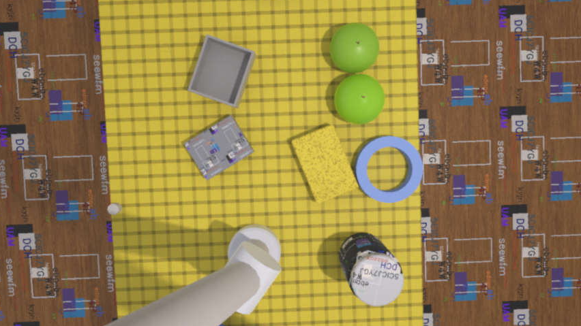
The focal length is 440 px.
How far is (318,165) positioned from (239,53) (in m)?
0.228

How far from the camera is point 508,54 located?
164.2 cm

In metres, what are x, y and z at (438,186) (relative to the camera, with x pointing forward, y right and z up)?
(1.670, 0.564, -0.091)

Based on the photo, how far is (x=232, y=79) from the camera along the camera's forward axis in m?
0.737

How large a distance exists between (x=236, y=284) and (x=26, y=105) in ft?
5.001

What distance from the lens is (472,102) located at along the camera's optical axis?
1652 mm

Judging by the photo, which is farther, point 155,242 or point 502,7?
point 502,7

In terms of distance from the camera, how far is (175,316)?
345 mm

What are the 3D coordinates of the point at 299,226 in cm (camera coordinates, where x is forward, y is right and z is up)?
(75.4, 1.5, -11.0)

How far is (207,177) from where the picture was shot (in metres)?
0.722

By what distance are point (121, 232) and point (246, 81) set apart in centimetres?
33.4

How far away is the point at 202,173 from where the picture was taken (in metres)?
0.722

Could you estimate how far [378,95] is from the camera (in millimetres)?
674

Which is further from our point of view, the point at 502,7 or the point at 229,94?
the point at 502,7

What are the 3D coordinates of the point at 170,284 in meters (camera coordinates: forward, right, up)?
(0.760, -0.206, -0.209)

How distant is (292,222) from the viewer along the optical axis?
754mm

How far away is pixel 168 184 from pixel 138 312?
436 millimetres

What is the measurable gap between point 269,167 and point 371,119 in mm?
191

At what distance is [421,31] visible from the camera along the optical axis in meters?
1.637

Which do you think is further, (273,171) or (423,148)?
(423,148)

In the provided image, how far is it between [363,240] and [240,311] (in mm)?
226
